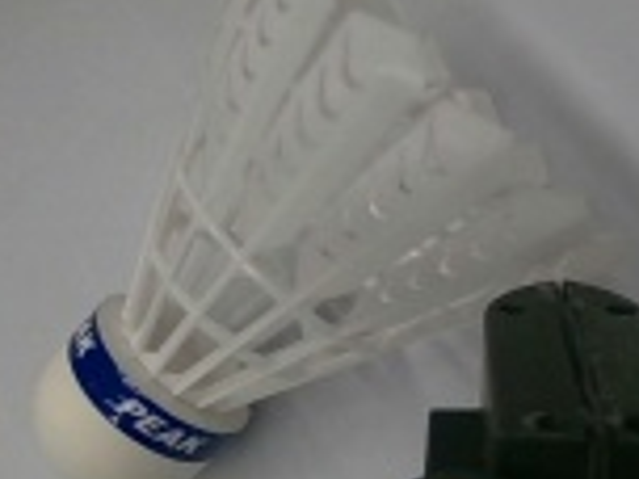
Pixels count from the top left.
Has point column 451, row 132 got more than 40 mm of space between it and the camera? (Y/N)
Y
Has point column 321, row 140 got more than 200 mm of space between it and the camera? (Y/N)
N
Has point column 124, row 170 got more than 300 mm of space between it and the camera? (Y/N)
N
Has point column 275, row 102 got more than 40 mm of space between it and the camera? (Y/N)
Y
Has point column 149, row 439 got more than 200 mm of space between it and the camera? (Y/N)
N
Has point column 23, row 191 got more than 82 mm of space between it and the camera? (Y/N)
Y
